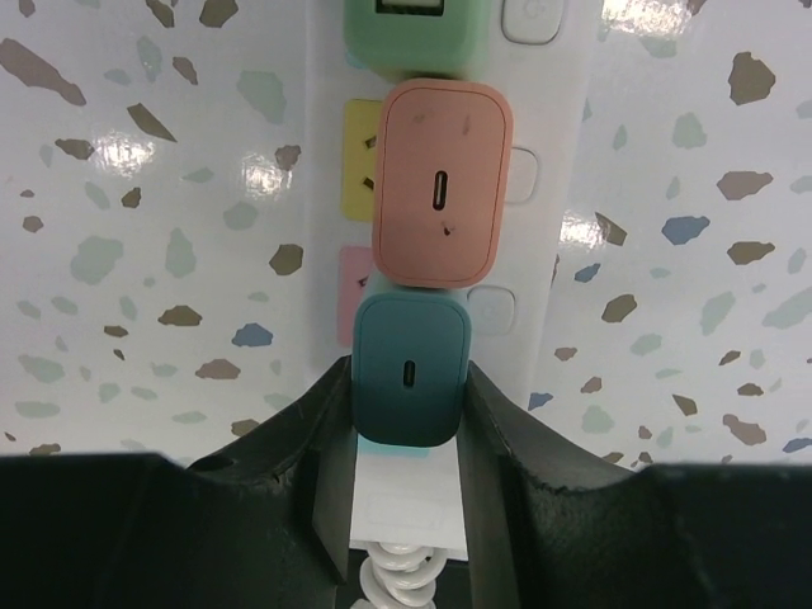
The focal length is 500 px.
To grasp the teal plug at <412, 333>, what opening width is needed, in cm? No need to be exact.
approximately 3 cm
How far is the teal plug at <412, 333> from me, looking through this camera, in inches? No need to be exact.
approximately 4 in
